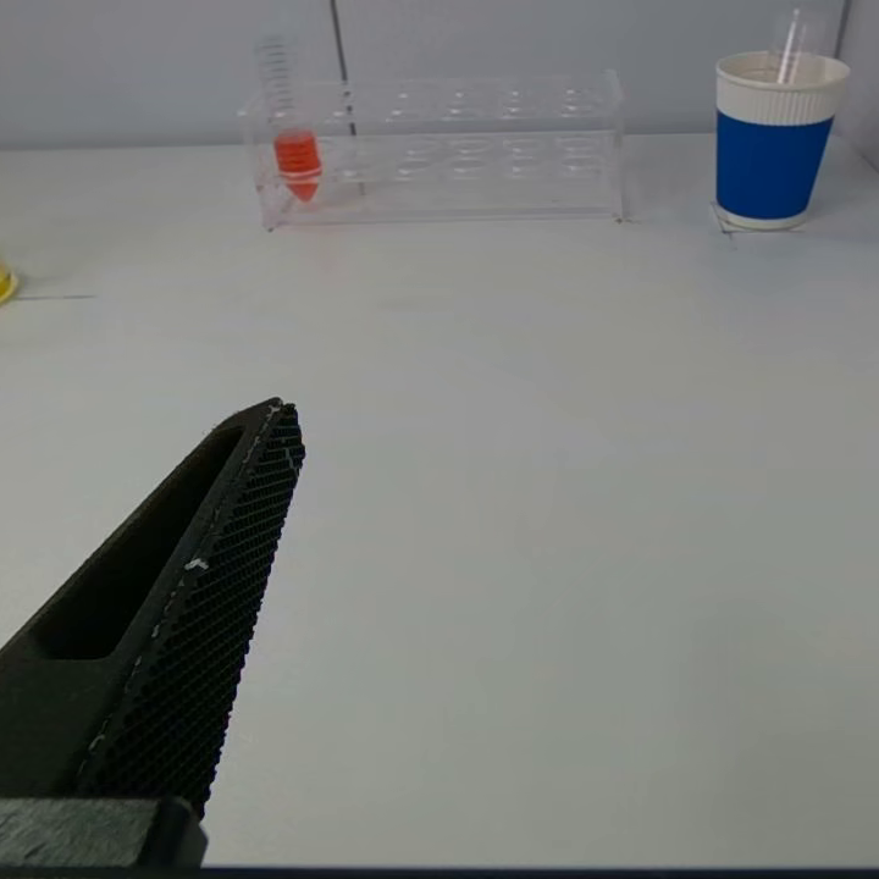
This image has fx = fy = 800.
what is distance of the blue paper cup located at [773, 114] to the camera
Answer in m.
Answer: 0.451 m.
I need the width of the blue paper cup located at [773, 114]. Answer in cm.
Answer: 6.4 cm.
